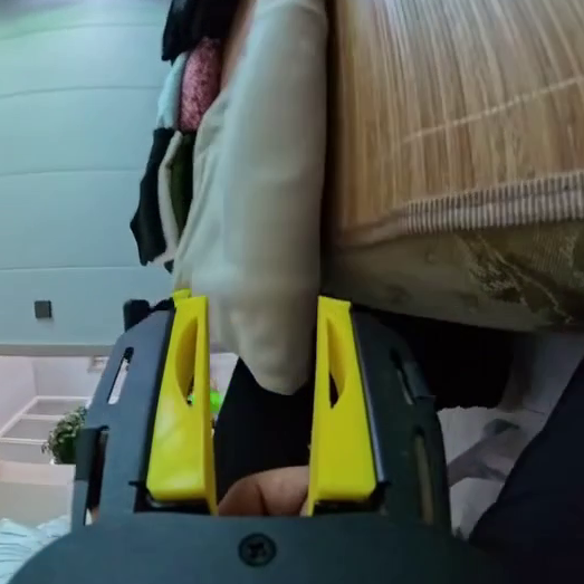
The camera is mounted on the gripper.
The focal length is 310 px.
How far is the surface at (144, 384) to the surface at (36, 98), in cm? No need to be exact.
Around 234 cm, point to point.

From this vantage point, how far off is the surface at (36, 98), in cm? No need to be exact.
The depth is 133 cm.

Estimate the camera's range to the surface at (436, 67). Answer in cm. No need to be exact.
That's 14 cm.

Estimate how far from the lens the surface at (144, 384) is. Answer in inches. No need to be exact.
Maybe 3 in.

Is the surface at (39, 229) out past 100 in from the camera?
No

